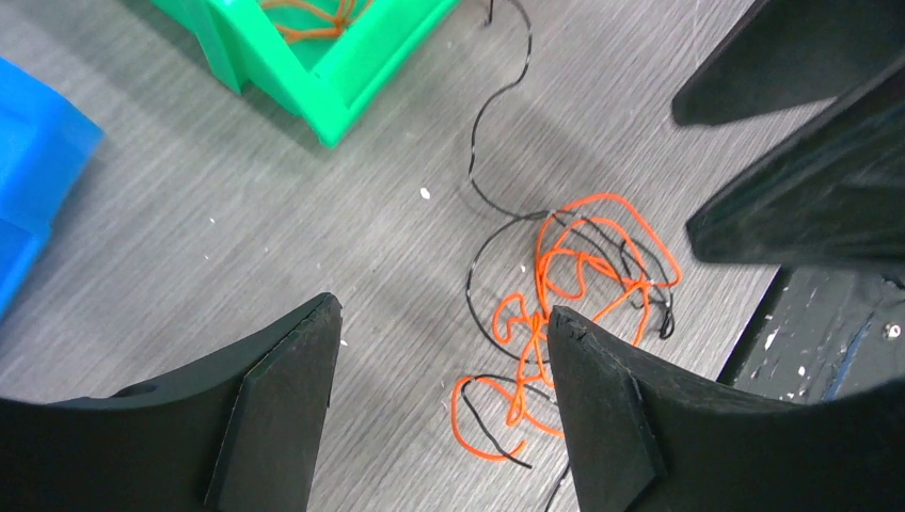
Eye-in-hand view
In order to align with the blue bin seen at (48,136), should the arm translate left or right?
left

how far ahead of the gripper tips is the blue bin along its axis
Use millimeters.
approximately 41 mm

